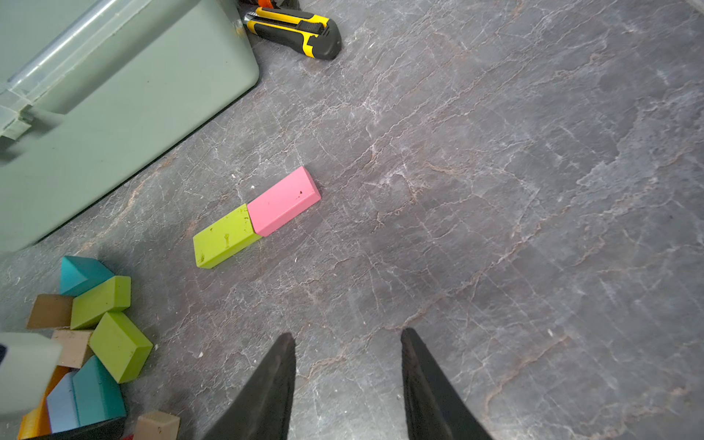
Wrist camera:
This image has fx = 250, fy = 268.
Operator: distance from the spot at pixel (447, 265) to the spot at pixel (371, 174), in centimeters?
Robot: 8.7
Operator: Of the spot at pixel (634, 234) and the spot at pixel (65, 66), which has the smaller depth?
Robot: spot at pixel (634, 234)
Operator: Now find how far the spot at pixel (634, 234) is from the spot at pixel (296, 46). Measure in centimeters.
Robot: 30.6
Operator: How far does the spot at pixel (517, 281) sit from the spot at pixel (65, 66), in centimeters?
Robot: 35.2
Operator: Could you estimate how far the spot at pixel (517, 281) is from the camera, in centimeters?
Robot: 15.1
Operator: Quick one: depth of the spot at pixel (436, 157), in centimeters?
Robot: 19.0
Operator: Compare the depth of the spot at pixel (371, 174) and the spot at pixel (447, 265); which is closer to the camera?
Robot: spot at pixel (447, 265)
